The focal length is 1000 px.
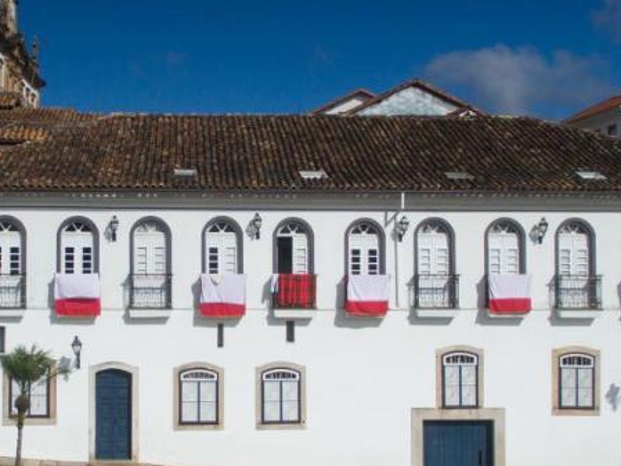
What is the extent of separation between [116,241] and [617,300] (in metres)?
10.4

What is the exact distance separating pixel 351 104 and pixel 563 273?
18011 millimetres

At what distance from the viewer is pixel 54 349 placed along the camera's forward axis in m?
19.7

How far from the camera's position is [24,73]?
55.7 metres

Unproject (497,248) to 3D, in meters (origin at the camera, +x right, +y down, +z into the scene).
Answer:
(3.80, 0.34, 21.30)

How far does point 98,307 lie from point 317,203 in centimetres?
487

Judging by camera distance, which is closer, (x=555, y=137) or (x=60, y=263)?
(x=60, y=263)

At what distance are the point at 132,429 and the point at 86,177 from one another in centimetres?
517

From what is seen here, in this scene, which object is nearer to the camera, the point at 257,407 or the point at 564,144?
the point at 257,407

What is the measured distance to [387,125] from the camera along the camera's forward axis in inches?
980

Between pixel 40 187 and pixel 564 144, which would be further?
pixel 564 144

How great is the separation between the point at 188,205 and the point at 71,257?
2618 mm

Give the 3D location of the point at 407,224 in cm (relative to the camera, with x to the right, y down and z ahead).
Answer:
(193, -15, 2087)

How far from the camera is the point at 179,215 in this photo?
20.2 m

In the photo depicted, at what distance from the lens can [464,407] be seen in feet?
68.6

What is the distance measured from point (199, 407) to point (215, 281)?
8.52ft

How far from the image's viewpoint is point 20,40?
5417 centimetres

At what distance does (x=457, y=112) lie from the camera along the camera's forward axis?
33.5m

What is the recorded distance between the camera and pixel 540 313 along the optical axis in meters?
21.2

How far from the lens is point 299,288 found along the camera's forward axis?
20.2 metres

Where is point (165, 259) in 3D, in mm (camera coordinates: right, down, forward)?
(-2964, 534, 20147)
